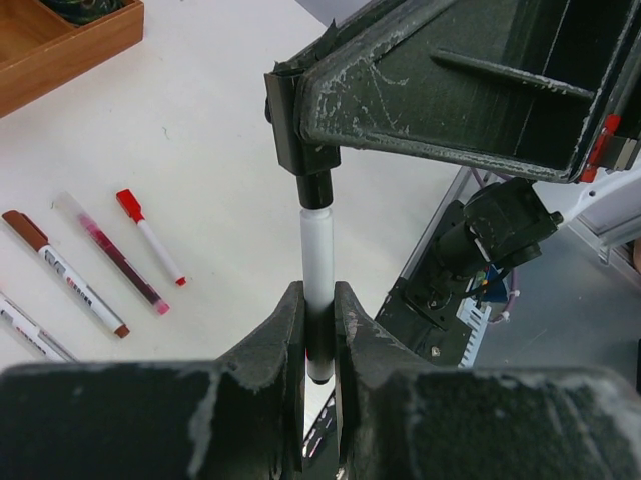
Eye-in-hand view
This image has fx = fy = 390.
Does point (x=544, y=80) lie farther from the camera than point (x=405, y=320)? Nope.
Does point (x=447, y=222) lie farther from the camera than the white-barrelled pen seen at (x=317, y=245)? Yep.
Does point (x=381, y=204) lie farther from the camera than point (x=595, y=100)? Yep.
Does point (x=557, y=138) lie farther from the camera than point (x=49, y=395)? Yep.
